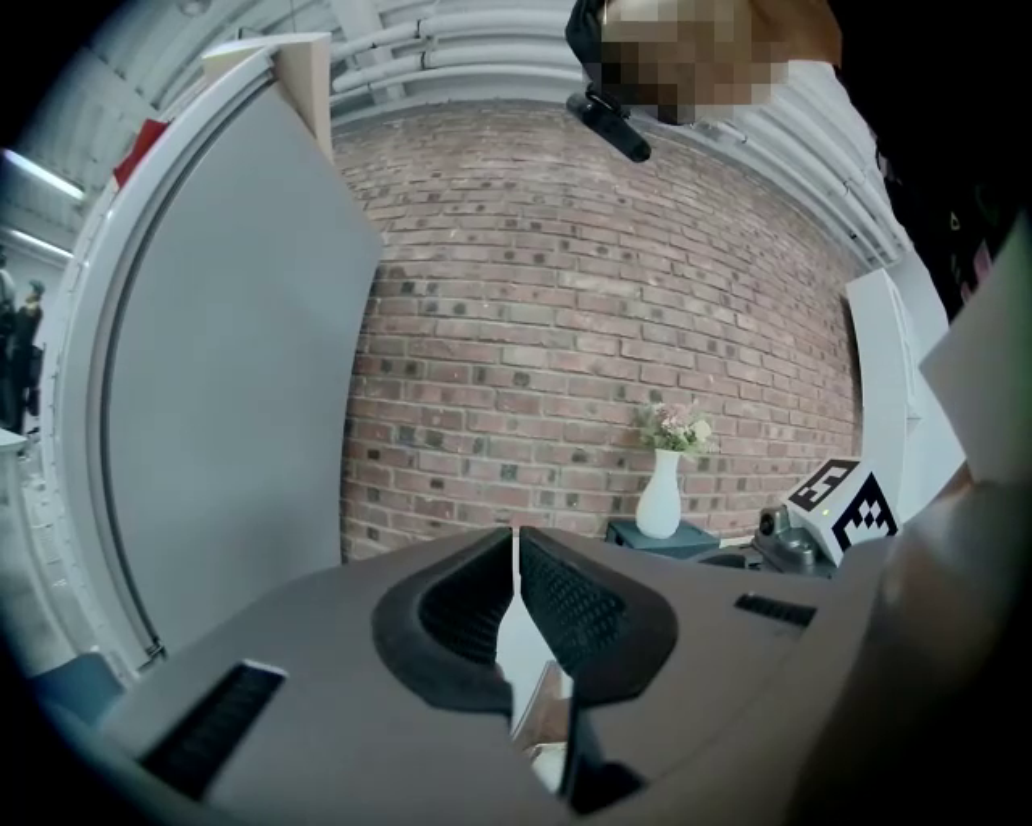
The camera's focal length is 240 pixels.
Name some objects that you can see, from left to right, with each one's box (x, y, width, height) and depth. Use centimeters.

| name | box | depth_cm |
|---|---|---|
| white vase | [635, 448, 47, 91] | 49.6 |
| flower bouquet | [639, 403, 75, 52] | 46.4 |

